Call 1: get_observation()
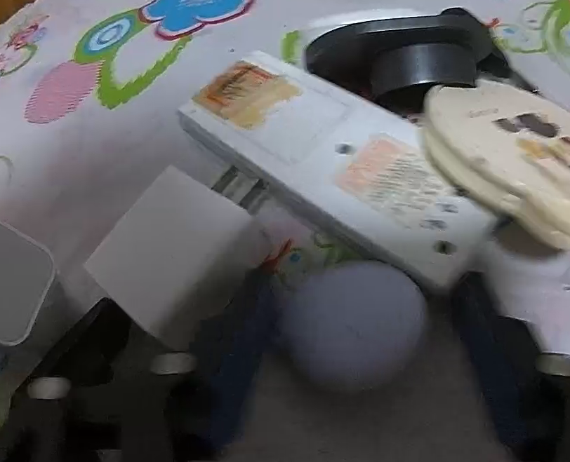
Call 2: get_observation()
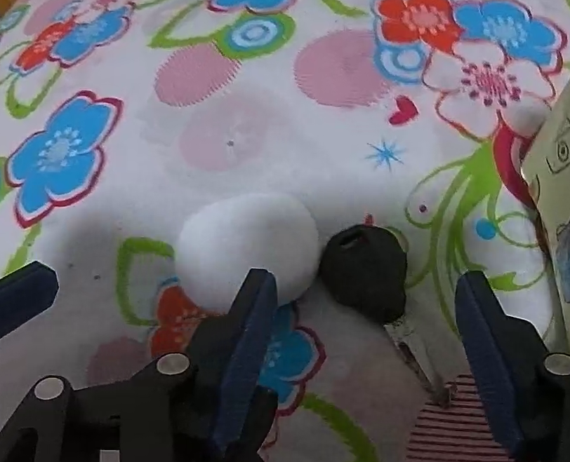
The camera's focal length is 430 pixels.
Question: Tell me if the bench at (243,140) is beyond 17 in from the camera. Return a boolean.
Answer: false

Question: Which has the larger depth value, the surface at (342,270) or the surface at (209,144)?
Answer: the surface at (209,144)

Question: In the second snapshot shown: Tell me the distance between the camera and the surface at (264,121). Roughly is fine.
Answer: 8 in

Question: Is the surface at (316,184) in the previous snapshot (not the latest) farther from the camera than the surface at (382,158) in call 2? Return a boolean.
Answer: false

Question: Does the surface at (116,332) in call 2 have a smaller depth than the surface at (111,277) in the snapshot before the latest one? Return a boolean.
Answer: false

